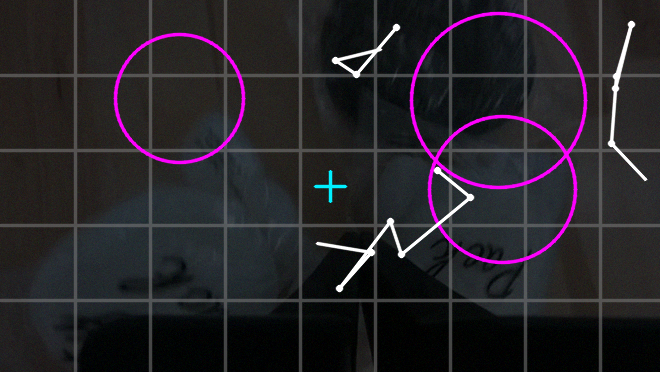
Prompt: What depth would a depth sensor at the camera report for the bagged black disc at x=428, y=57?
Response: 5.1 inches.

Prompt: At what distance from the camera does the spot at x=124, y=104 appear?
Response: 4.7 inches.

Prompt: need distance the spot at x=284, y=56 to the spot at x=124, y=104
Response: 2.4 inches.

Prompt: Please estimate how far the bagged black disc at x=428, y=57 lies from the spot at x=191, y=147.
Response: 3.7 inches.

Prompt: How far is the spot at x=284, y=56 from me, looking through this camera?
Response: 5.2 inches.

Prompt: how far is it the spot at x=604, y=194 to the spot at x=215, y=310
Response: 6.8 inches.

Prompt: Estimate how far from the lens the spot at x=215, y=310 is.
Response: 3.7 inches.

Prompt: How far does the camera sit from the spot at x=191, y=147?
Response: 4.0 inches.

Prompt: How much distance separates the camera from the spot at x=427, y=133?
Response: 4.9 inches.

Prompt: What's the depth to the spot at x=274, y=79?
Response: 5.2 inches.

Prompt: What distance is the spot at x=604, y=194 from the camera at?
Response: 6.0 inches.

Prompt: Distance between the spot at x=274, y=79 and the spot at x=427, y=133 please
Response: 2.5 inches.

